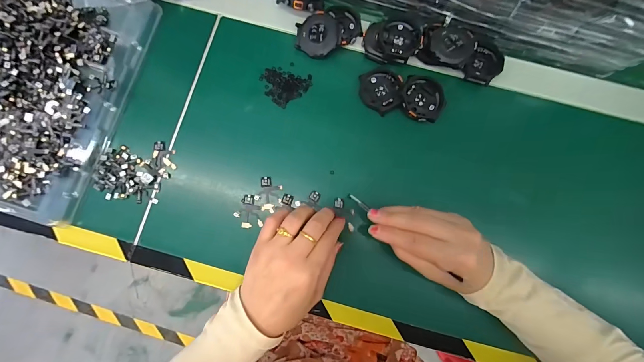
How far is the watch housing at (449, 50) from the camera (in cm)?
30.9
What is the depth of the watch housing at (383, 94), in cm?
31.0
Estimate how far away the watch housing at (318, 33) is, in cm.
31.5
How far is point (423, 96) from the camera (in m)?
0.299
